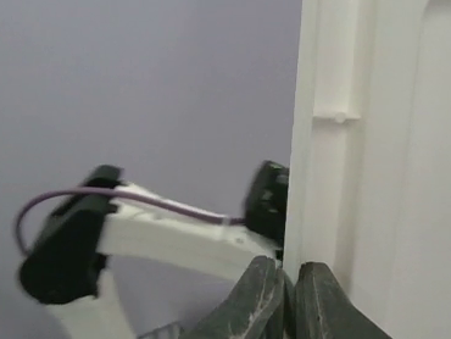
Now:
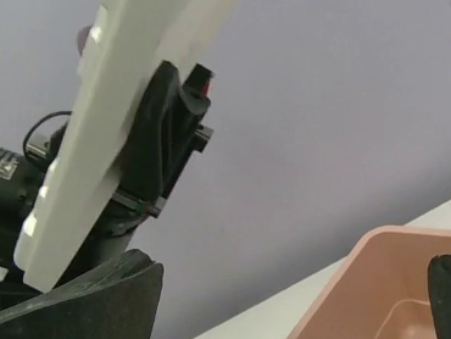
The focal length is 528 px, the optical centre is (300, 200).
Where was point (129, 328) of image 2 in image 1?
on the gripper
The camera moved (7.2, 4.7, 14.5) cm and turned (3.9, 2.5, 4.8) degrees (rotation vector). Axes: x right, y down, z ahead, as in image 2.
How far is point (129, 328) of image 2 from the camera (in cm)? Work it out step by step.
In image 1: it moves with the camera, so can't triangulate
Estimated depth ≈ 12.5 cm
